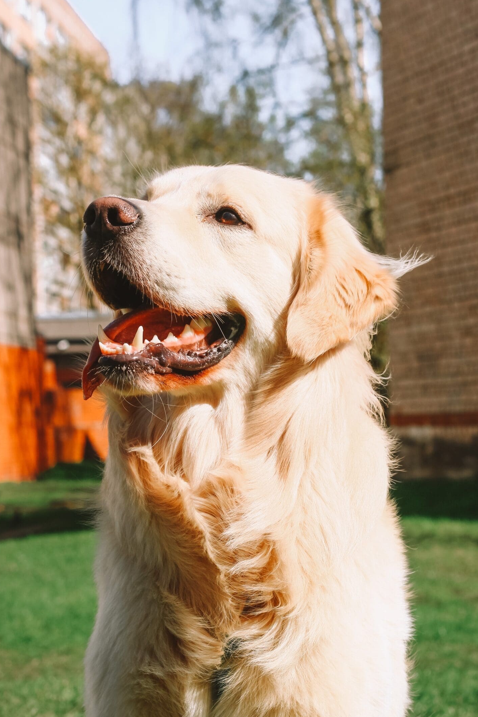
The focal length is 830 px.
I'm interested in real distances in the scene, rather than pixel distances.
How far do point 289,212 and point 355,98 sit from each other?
53.1ft

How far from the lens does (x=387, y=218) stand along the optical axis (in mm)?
13999

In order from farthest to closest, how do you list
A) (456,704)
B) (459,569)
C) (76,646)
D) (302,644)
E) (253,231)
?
(459,569), (76,646), (456,704), (253,231), (302,644)

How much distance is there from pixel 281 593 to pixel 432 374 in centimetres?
1090

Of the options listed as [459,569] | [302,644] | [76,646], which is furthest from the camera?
[459,569]

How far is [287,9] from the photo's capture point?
699 inches

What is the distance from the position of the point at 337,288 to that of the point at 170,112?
21.4 m

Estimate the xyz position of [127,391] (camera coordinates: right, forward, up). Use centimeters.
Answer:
(-35, 255, -10)

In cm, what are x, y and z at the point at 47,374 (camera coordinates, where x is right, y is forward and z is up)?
(-531, 2278, -44)

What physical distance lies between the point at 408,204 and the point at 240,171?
11.1 m

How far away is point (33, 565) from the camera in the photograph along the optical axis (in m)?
9.95

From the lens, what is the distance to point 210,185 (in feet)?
9.59

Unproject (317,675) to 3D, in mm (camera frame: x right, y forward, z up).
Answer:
(224, 2341, -900)

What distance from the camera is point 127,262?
265cm

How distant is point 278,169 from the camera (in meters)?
20.5

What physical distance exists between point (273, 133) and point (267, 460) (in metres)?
17.9

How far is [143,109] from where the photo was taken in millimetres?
23590

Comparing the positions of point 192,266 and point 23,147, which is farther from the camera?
point 23,147

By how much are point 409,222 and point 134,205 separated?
11424mm

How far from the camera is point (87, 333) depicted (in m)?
21.8

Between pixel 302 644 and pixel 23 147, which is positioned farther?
pixel 23 147

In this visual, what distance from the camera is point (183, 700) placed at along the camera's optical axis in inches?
93.2

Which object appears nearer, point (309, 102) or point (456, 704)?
point (456, 704)
